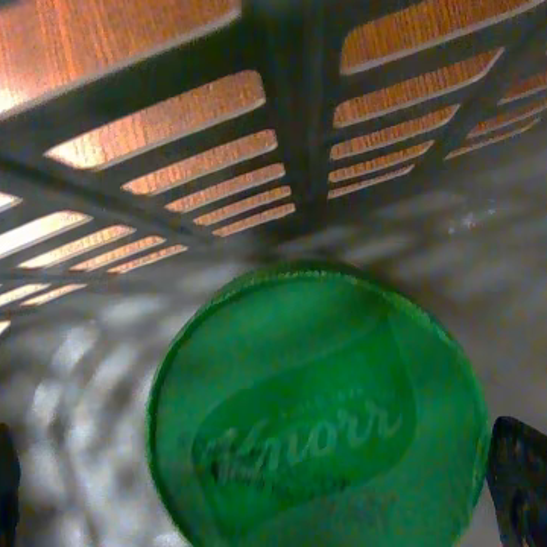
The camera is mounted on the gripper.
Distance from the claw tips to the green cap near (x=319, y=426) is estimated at 1.4 cm.
